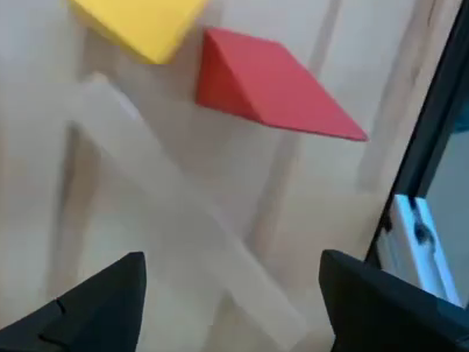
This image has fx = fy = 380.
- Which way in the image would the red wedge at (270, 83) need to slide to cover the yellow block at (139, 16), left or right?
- left
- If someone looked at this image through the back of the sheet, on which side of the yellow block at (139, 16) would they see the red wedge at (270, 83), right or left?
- left
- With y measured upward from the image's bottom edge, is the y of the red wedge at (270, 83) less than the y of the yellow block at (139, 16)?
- yes
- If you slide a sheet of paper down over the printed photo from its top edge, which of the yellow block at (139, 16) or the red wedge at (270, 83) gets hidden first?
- the yellow block
